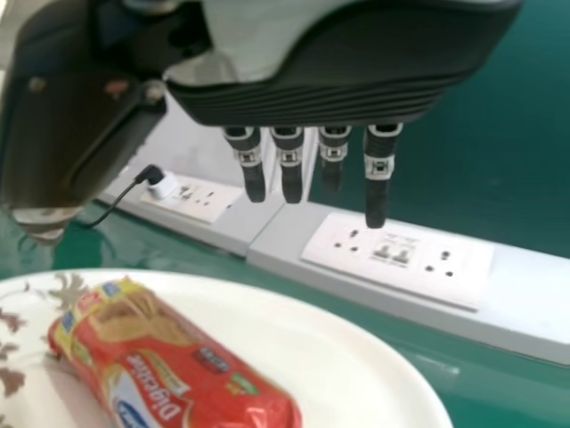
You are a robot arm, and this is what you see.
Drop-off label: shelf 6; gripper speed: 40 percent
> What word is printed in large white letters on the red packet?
Digestive
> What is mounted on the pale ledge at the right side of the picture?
A white power socket panel
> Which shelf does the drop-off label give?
The drop-off label gives shelf 6.
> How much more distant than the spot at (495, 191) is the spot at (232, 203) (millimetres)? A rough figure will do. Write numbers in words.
one hundred ninety millimetres
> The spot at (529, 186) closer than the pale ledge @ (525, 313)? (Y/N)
N
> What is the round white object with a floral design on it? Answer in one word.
Plate
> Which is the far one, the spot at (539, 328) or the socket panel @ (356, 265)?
the socket panel @ (356, 265)
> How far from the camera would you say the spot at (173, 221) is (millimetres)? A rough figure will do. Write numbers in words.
five hundred sixty-six millimetres
